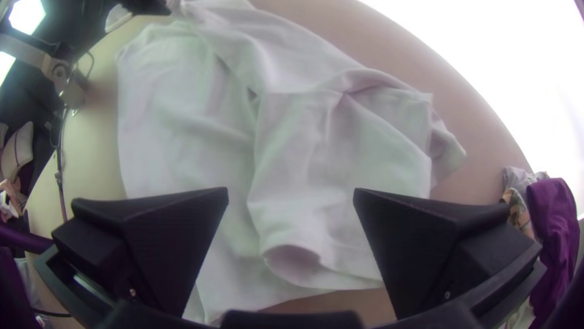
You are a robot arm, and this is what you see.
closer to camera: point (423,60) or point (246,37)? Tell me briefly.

Of point (423,60) and point (246,37), the camera is closer to point (246,37).

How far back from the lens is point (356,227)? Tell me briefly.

Measured from the camera, point (356,227) is 0.18 m away.

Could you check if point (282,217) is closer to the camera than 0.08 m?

No

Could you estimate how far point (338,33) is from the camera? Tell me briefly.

The camera is separated from point (338,33) by 0.33 m.

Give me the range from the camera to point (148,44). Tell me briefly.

The camera sees point (148,44) at a depth of 0.34 m.

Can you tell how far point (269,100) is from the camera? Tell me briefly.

Point (269,100) sits 0.21 m from the camera.

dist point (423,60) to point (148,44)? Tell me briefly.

The actual distance between point (423,60) and point (148,44) is close to 0.56 m.

